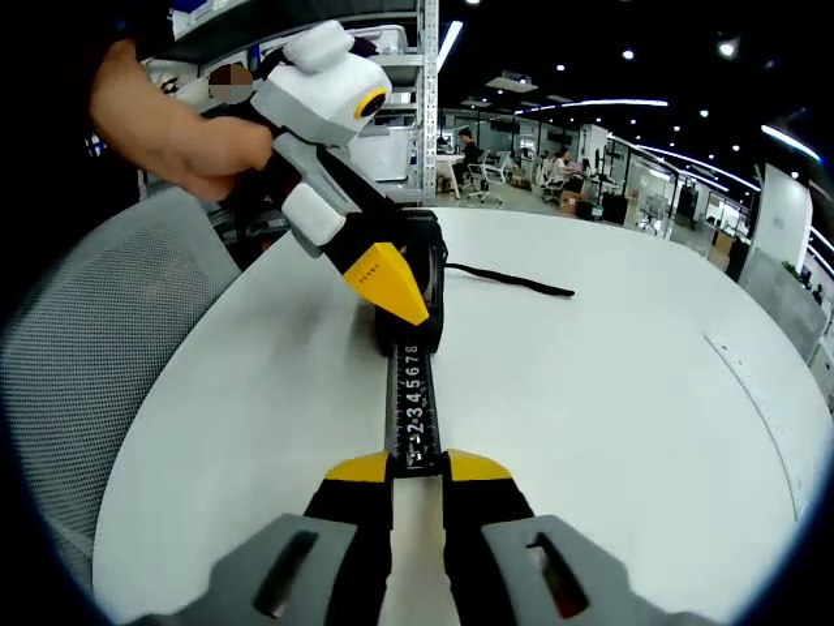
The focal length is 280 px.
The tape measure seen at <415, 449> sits 11.8cm from the camera.
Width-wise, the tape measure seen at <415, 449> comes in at 2.5cm.
